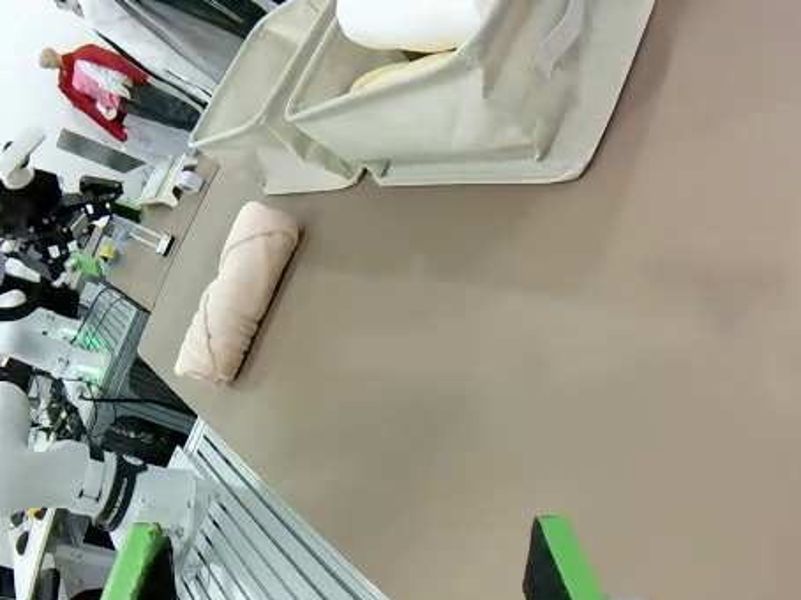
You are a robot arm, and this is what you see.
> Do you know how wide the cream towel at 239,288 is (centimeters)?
7.3
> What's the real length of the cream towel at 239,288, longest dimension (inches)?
8.4
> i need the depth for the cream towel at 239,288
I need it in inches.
27.3
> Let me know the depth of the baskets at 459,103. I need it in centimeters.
37.4
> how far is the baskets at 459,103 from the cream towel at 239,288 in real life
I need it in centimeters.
38.3
